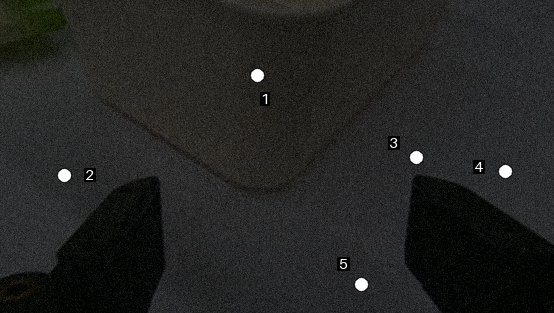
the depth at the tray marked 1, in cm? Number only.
13.9
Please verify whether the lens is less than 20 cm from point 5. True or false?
true
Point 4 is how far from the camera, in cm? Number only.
22.5
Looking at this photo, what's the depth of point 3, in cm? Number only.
22.3
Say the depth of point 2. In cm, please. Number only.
18.2
